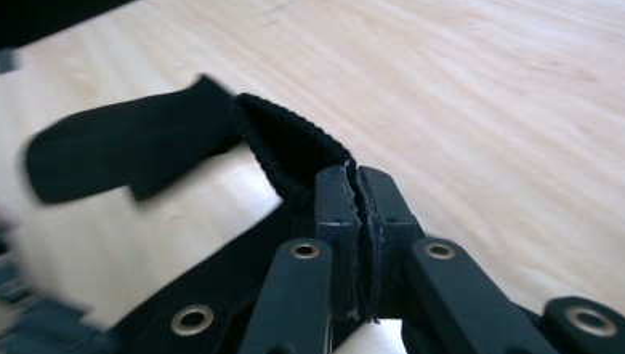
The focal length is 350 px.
From where the picture was taken, the surface at [313, 266] is about 6 centimeters away.
As far as I can tell, the surface at [295, 101] is 26 centimeters from the camera.
Between the surface at [553, 226] and the surface at [199, 10], the more distant from the lens is the surface at [199, 10].
The distance between the lens and the surface at [204, 273] is 19 centimeters.
The photo places the surface at [412, 237] at a depth of 8 centimeters.
The surface at [553, 92] appears at a camera distance of 24 centimeters.
